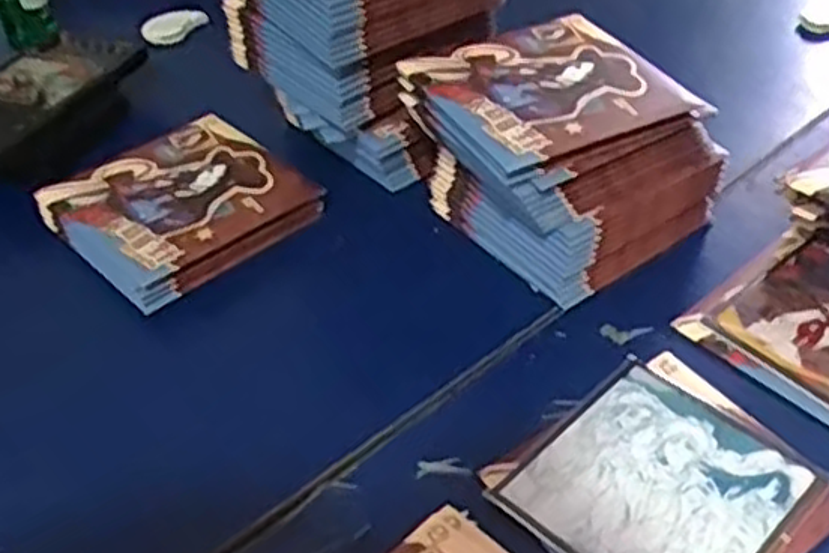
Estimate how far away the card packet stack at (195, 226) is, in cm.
55.5
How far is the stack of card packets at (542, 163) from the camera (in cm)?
52.9
